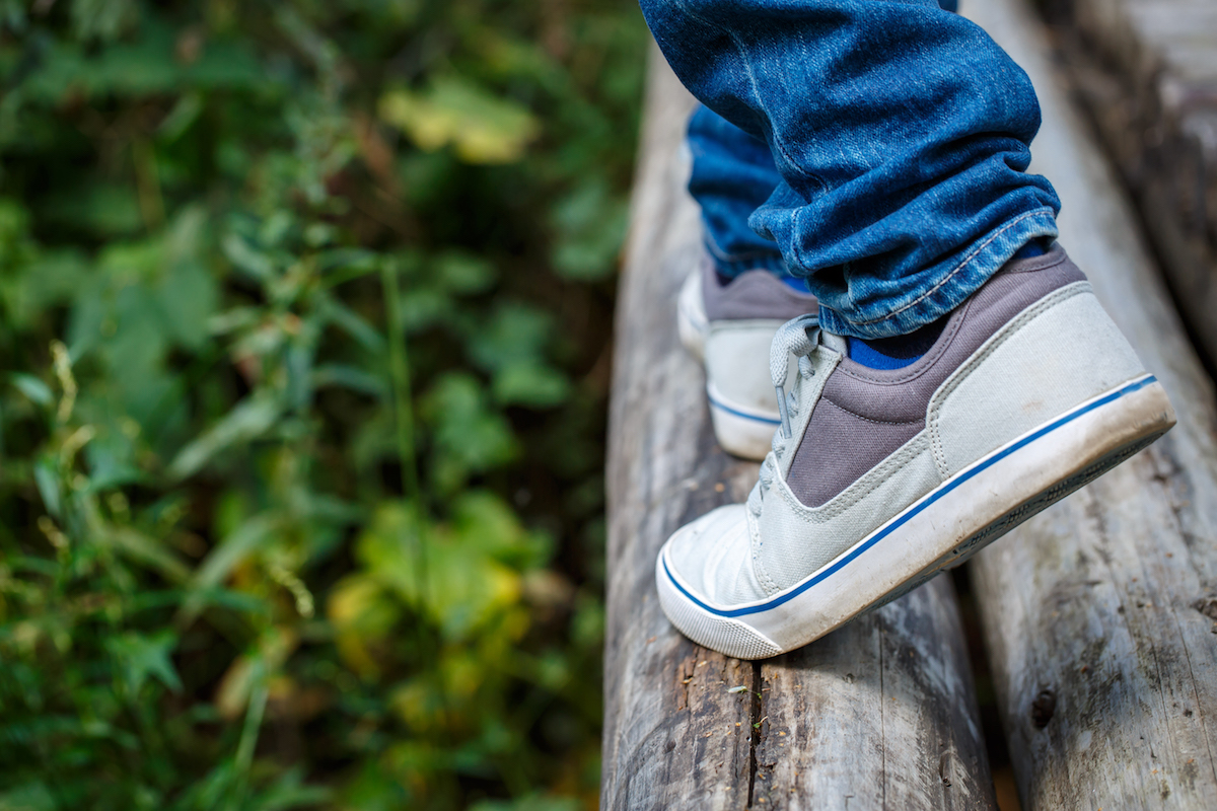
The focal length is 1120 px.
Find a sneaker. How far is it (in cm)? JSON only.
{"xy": [912, 461], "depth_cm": 46.7}
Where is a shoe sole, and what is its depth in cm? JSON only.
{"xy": [933, 528], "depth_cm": 46.2}
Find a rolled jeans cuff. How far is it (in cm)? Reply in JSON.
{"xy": [944, 285], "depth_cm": 45.0}
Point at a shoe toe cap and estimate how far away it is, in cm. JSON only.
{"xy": [716, 557], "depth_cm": 53.9}
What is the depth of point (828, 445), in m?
0.487
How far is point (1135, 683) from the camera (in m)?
0.483
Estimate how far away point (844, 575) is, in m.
0.484
